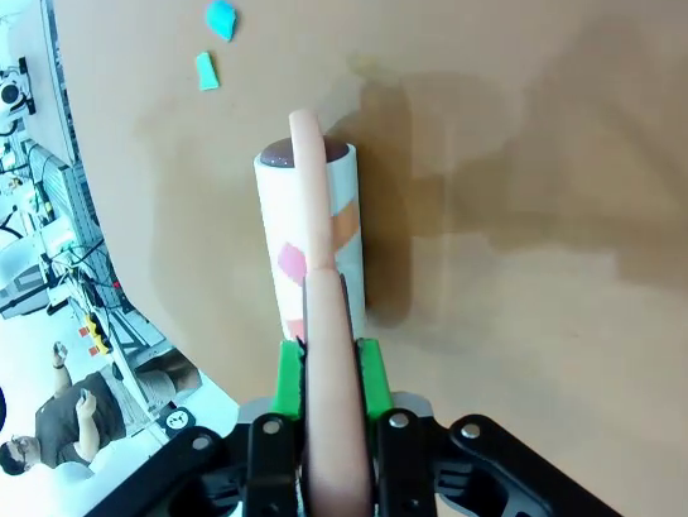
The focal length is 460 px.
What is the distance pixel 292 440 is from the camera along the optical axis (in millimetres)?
108

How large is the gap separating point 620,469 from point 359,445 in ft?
0.50

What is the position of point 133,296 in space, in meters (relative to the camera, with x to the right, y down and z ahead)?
(-0.329, 0.058, 0.661)

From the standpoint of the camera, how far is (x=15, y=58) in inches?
60.53

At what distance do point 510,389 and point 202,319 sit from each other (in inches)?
13.64

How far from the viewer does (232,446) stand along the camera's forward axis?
0.11 meters

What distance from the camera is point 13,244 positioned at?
4.390ft

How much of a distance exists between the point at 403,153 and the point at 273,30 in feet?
0.33

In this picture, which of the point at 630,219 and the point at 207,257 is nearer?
the point at 630,219

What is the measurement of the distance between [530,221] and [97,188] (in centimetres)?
59.4

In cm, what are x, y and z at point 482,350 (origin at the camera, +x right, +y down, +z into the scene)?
(6.7, 4.4, 21.1)

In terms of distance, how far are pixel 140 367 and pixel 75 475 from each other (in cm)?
160.9

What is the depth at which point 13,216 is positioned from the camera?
1.95 metres

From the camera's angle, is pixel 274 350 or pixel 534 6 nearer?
pixel 534 6

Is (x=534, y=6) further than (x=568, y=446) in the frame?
No

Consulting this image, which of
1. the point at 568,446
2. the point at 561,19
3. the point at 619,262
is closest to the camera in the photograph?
the point at 561,19

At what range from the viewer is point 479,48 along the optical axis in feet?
0.49

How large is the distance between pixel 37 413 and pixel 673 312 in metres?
2.85

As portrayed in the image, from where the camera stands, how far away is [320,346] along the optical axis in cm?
14.5

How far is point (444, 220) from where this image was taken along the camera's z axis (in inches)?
7.72

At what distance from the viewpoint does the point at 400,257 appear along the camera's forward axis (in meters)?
0.23

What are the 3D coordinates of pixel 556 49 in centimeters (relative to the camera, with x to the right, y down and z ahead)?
(7.1, -7.0, 13.1)

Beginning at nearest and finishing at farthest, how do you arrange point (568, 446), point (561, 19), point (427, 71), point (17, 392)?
point (561, 19) → point (427, 71) → point (568, 446) → point (17, 392)
